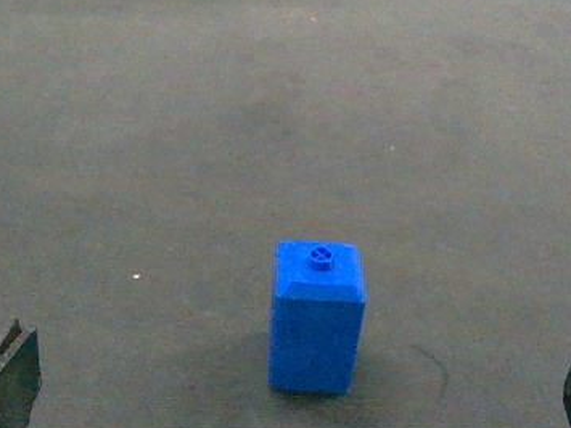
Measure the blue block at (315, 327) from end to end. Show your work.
Actual size ~ 8.3 cm
Opposite edges: (309, 391), (325, 241)
Size in pixels = sqrt((325 - 309)**2 + (391 - 241)**2) = 151 px
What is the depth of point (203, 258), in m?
0.45
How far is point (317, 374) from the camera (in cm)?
34.1
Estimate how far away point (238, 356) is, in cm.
37.0
